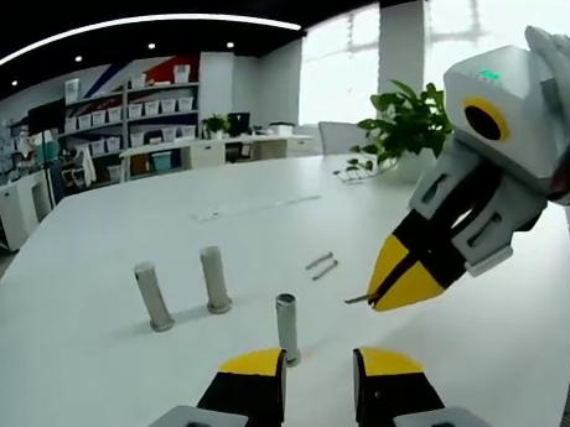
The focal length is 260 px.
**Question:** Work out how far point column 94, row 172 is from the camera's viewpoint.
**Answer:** I'd say 3.94 metres.

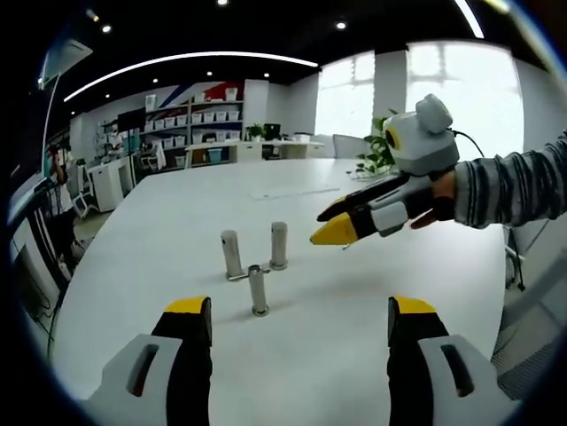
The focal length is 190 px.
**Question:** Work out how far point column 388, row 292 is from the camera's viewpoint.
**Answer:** I'd say 0.21 metres.

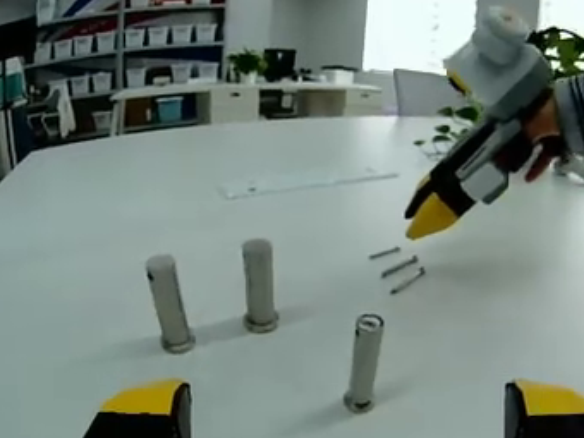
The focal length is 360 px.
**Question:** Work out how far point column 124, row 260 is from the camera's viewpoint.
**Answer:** I'd say 0.34 metres.

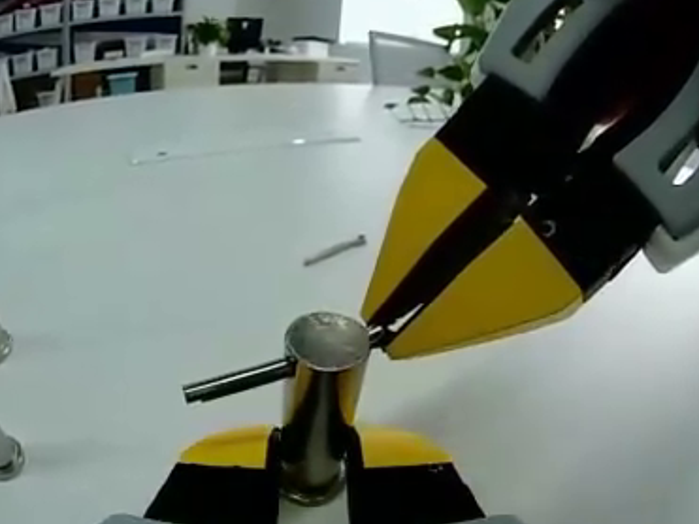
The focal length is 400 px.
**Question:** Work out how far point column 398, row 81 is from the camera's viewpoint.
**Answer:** I'd say 1.28 metres.

